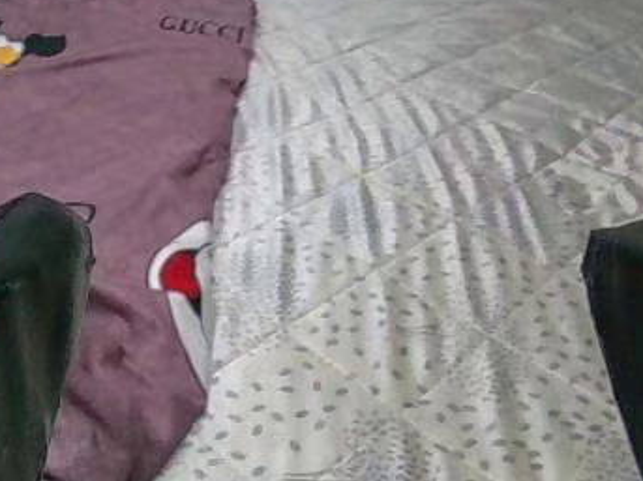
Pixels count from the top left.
If I'm looking through this camera, how far away is point (405, 133)? roughly 76.0 centimeters
what is distance between point (321, 55) and point (452, 367) roughly 48.7 centimeters
what's the real distance point (8, 64) to point (630, 92) roughly 68.9 centimeters
Tell me the distance from the viewpoint to point (630, 92). roughly 89.9 centimeters
Checking: how far is point (606, 311) from my camera right now? roughly 10.1 centimeters
From this vantage point, how far off is point (321, 55)? roughly 88.7 centimeters
